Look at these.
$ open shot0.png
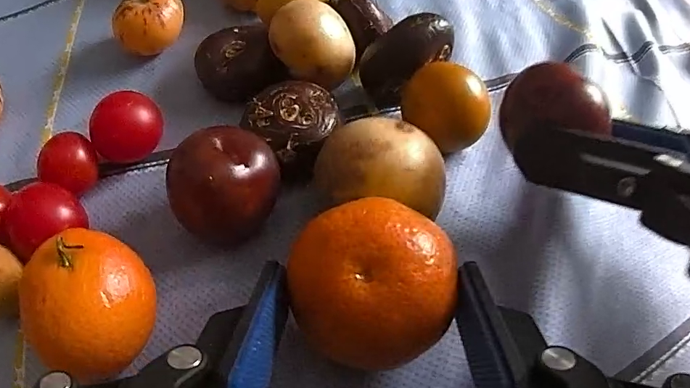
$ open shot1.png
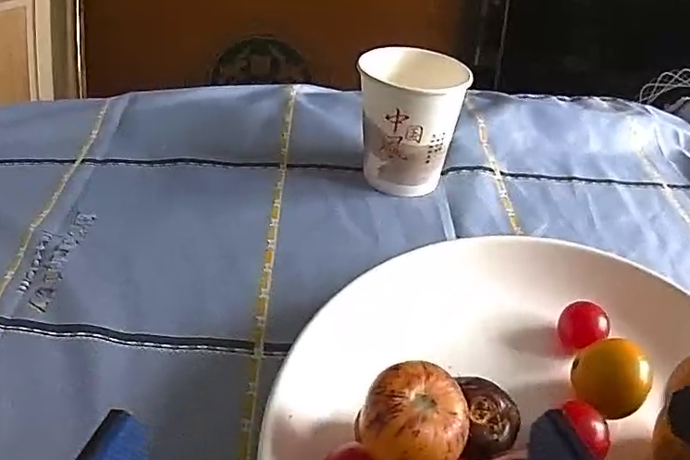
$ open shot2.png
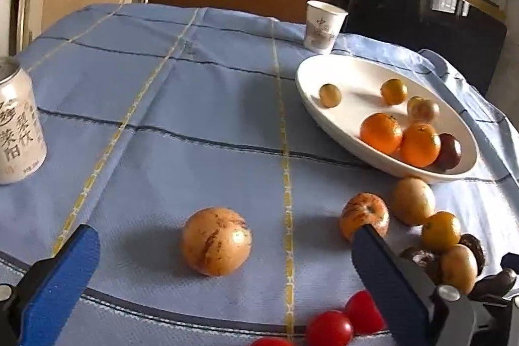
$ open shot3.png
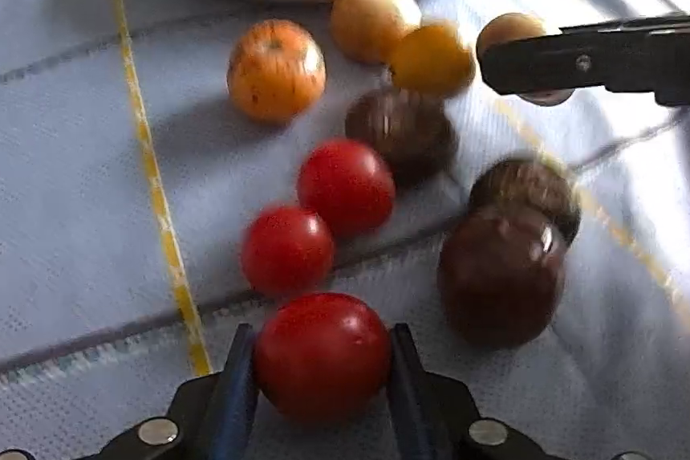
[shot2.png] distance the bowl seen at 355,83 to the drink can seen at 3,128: 43.5 centimeters
